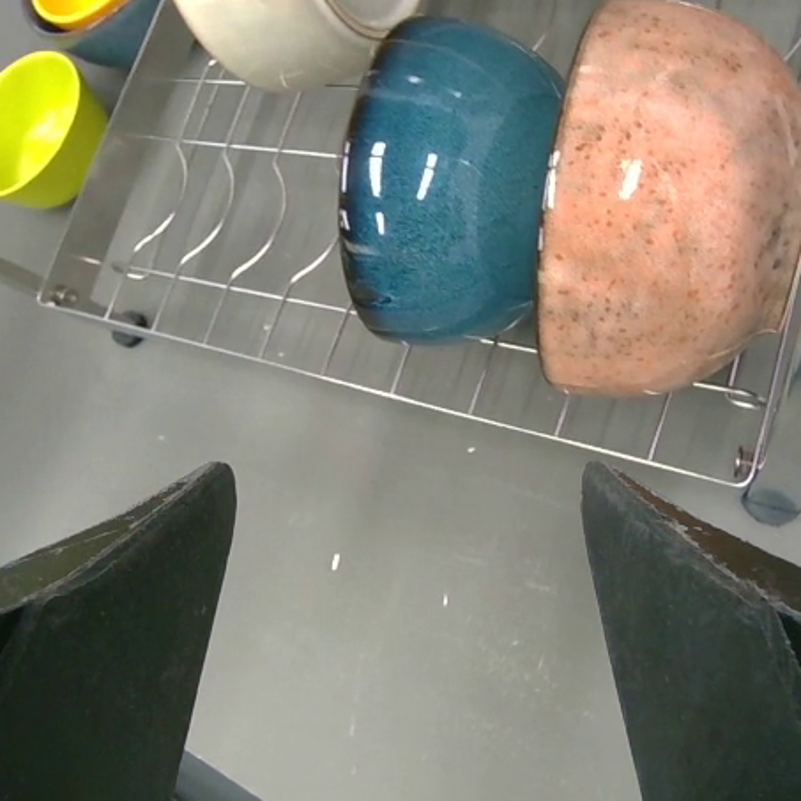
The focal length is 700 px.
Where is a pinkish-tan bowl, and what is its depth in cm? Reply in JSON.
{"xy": [690, 142], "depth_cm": 17.1}
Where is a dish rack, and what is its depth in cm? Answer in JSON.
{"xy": [202, 234], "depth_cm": 44.5}
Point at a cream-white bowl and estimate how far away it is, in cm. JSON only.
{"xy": [292, 22], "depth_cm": 29.7}
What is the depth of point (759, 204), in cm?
17.7
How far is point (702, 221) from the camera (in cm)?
17.4
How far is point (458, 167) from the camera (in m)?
0.212
